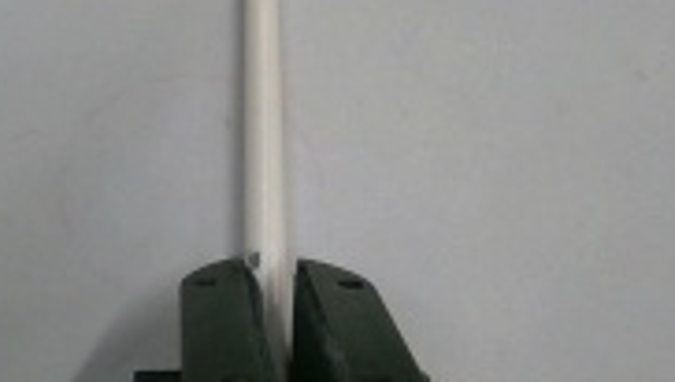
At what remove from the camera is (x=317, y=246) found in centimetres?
11.5

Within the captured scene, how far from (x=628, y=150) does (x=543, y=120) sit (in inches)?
0.56

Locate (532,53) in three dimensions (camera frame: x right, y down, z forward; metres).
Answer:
(0.031, -0.022, 0.142)

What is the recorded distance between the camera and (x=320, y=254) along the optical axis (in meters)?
0.115

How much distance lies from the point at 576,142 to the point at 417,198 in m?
0.028

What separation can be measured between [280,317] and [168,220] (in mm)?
28

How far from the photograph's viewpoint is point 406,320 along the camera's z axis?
11.8 centimetres

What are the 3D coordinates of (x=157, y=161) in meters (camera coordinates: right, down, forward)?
(-0.027, -0.004, 0.120)

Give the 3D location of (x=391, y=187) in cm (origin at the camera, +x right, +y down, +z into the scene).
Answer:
(0.8, 0.0, 12.7)

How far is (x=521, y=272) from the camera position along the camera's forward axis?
0.411ft

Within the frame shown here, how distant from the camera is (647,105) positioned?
142 mm

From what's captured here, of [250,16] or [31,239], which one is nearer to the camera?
[31,239]

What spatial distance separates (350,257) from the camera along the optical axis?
0.392ft

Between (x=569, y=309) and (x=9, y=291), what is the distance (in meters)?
0.082

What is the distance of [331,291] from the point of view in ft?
0.306

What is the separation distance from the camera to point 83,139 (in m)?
0.119

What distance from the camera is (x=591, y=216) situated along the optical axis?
0.432ft

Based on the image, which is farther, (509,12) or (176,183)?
(509,12)

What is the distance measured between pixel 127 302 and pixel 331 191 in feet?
0.116

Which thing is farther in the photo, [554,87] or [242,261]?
[554,87]
